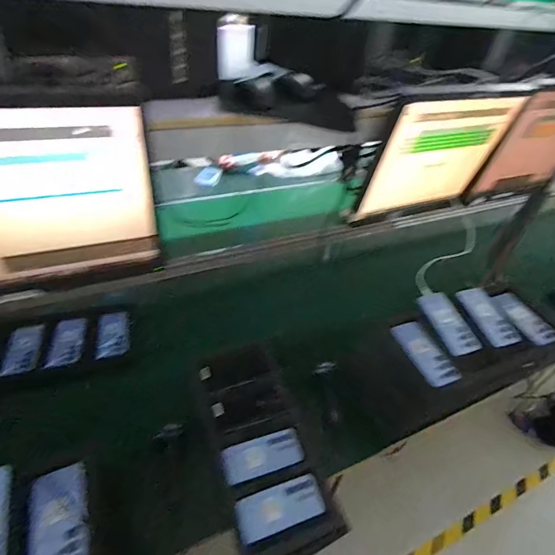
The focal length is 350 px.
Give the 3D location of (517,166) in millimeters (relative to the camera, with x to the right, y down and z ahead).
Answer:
(647, -299, 941)

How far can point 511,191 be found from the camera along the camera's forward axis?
1035 mm

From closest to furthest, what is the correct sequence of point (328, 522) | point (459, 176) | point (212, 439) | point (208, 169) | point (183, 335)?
point (328, 522) < point (212, 439) < point (459, 176) < point (183, 335) < point (208, 169)

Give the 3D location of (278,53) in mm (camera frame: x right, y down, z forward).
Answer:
(3, -557, 869)

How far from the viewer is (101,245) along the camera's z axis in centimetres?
59.6

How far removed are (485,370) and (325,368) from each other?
0.388m

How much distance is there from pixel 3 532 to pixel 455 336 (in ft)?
3.123

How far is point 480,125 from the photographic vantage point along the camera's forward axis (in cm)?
77.9

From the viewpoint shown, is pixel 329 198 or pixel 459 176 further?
pixel 329 198

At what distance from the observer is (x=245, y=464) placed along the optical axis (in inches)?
29.81

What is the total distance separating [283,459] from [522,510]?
1319mm

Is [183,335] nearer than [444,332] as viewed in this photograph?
No

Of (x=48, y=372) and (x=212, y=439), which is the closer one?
(x=212, y=439)

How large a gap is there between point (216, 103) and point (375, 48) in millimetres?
380

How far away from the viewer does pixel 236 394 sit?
87.8 cm

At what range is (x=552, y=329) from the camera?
0.904 m

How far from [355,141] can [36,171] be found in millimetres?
549

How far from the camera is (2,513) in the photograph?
0.570 metres

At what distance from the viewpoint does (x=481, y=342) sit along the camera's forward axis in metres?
0.851

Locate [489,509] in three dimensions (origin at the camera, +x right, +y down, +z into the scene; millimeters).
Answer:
(839, 921, 1384)

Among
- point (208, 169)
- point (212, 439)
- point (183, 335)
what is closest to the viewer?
point (212, 439)

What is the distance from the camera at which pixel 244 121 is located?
566 millimetres

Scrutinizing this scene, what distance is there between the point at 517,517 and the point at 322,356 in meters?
1.242
